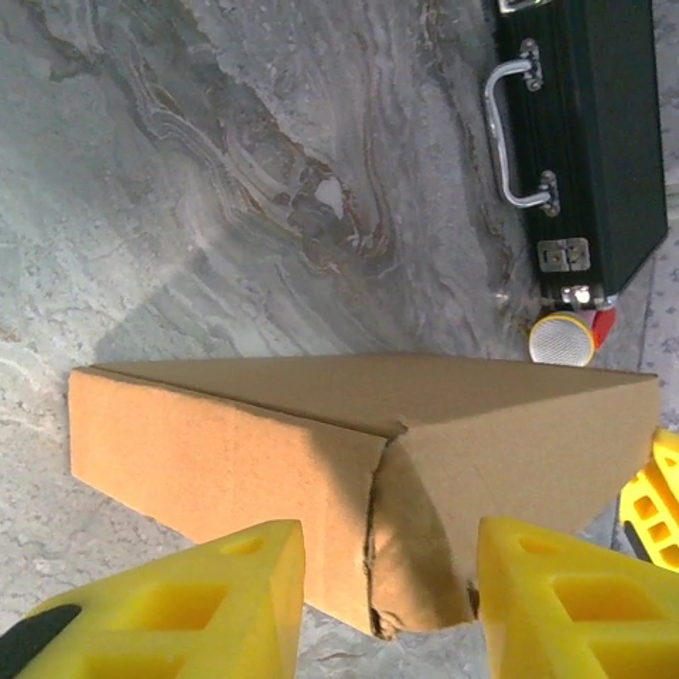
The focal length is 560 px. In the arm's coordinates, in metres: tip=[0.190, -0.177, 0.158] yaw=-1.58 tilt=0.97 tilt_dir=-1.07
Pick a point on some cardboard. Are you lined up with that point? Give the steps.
Cardboard: at (388, 451)
Where the gripper would land if lowered straight down: (39, 436)
Offset right in the image: about 0.007 m
Offset up in the image: about 0.015 m (as if seen from straight overhead; perspective puts the point's pixel below the landing spot)
Image right, in the arm's axes = (cos(yaw), sin(yaw)) = (cos(-1.58), sin(-1.58)) = (-0.009, -1.000)
Image up, in the arm's axes = (-sin(yaw), cos(yaw)) = (1.000, -0.009)
Move = offset right * image right + offset up * image up = 0.007 * (-0.009, -1.000) + 0.015 * (1.000, -0.009) = (0.015, -0.007) m
New position = tip + move = (0.190, -0.177) + (0.015, -0.007) = (0.205, -0.184) m
Length of the move = sqrt(0.015^2 + (-0.007)^2) = 0.017 m
Lined up (within 0.02 m)? 0.017 < 0.02, so yes
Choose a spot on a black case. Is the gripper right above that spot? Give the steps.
Black case: at (579, 120)
Where the gripper would land if lowered straight down: (39, 436)
Offset right in the image: about 0.335 m
Offset up in the image: about 0.184 m
Image right, in the arm's axes = (cos(yaw), sin(yaw)) = (cos(-1.58), sin(-1.58)) = (-0.009, -1.000)
Image up, in the arm's axes = (-sin(yaw), cos(yaw)) = (1.000, -0.009)
Move = offset right * image right + offset up * image up = 0.335 * (-0.009, -1.000) + 0.184 * (1.000, -0.009) = (0.181, -0.337) m
New position = tip + move = (0.190, -0.177) + (0.181, -0.337) = (0.371, -0.514) m
Length of the move = sqrt(0.181^2 + (-0.337)^2) = 0.383 m
Lined up (within 0.02 m)? 0.383 >= 0.02, so no
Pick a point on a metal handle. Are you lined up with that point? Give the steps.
Metal handle: at (519, 67)
Where the gripper would land if lowered straight down: (39, 436)
Offset right in the image: about 0.303 m
Offset up in the image: about 0.220 m
Image right, in the arm's axes = (cos(yaw), sin(yaw)) = (cos(-1.58), sin(-1.58)) = (-0.009, -1.000)
Image up, in the arm's axes = (-sin(yaw), cos(yaw)) = (1.000, -0.009)
Move = offset right * image right + offset up * image up = 0.303 * (-0.009, -1.000) + 0.220 * (1.000, -0.009) = (0.217, -0.305) m
New position = tip + move = (0.190, -0.177) + (0.217, -0.305) = (0.407, -0.482) m
Length of the move = sqrt(0.217^2 + (-0.305)^2) = 0.374 m
Lined up (within 0.02 m)? 0.374 >= 0.02, so no
